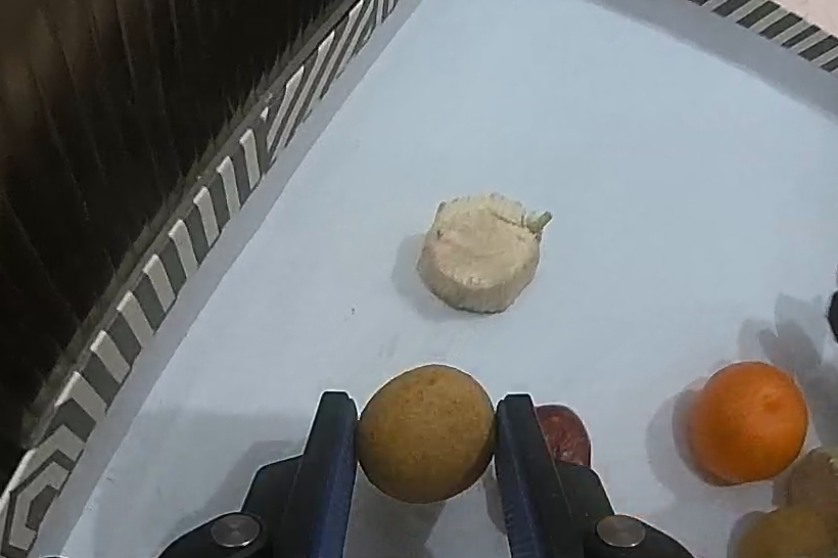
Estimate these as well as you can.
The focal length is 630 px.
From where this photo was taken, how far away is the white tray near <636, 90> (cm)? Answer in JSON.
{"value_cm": 23.6}
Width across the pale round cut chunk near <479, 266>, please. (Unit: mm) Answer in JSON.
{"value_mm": 31}
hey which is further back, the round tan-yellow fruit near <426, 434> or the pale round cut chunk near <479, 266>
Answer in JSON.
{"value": "pale round cut chunk"}
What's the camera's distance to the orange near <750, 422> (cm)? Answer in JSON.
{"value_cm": 13.5}
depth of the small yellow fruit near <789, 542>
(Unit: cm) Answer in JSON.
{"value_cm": 12.4}
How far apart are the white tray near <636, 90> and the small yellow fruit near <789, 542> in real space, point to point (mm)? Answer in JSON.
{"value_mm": 177}
